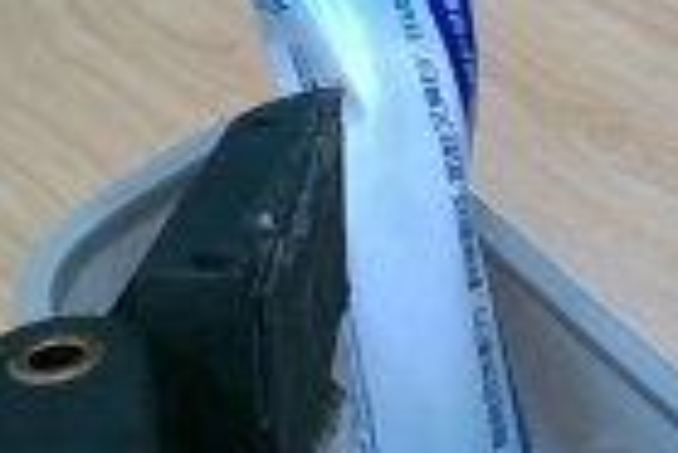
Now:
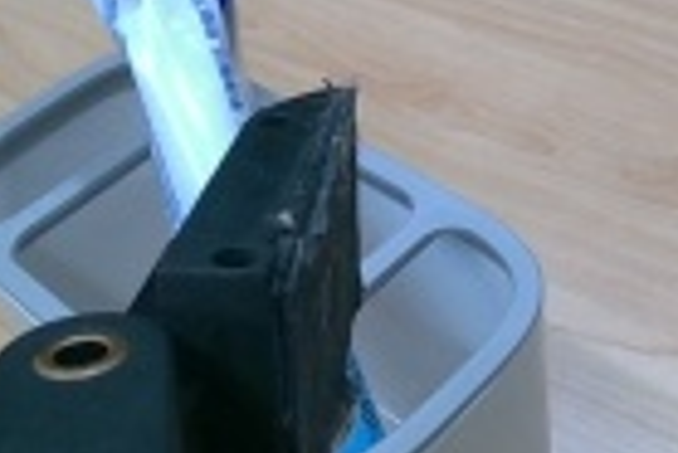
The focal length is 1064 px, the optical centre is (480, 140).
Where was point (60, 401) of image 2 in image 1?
on the gripper
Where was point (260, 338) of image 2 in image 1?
on the gripper
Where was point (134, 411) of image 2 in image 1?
on the gripper
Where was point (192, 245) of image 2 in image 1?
on the gripper
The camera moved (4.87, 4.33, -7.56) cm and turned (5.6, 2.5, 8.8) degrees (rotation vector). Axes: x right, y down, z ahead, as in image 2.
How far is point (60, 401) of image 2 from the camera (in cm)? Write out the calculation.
In image 1: it moves with the camera, so can't triangulate
Depth ≈ 6.4 cm
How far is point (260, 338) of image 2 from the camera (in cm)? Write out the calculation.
In image 1: it moves with the camera, so can't triangulate
Depth ≈ 7.3 cm
